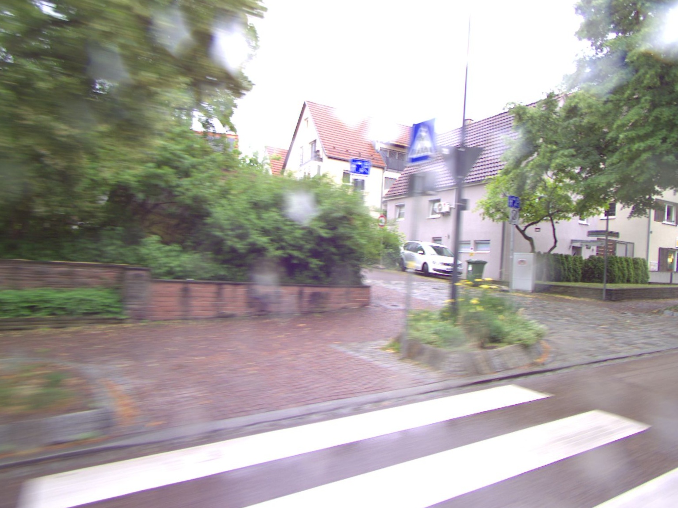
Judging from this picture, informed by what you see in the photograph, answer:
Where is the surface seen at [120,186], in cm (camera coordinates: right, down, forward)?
(-509, -149, 987)

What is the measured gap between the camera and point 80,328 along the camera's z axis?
7467 mm

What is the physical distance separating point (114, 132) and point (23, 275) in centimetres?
473

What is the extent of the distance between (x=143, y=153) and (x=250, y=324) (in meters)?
4.50

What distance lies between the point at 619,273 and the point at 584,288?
24.1 ft

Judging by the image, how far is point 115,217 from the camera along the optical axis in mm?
9415

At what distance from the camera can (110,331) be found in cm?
754

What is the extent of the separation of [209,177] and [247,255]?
227cm

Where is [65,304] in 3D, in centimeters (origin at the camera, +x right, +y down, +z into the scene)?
(-490, 87, 755)

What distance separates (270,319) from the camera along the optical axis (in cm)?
922

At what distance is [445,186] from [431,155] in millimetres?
20545

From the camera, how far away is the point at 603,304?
1374 cm

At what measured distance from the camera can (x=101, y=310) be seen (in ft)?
26.2

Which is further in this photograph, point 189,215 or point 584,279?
point 584,279

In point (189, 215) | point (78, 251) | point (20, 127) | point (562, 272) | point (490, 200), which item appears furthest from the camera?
point (562, 272)

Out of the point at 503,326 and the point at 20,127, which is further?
the point at 503,326

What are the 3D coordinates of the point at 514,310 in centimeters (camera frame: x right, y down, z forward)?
(341, 106, 876)

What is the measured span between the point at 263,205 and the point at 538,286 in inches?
494

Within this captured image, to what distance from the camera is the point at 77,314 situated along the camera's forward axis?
769 cm

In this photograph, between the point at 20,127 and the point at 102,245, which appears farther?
the point at 102,245

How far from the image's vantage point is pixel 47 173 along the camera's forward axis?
745 centimetres

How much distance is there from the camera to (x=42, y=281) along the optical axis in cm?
801

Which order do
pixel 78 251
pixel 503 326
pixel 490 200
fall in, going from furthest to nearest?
1. pixel 490 200
2. pixel 78 251
3. pixel 503 326
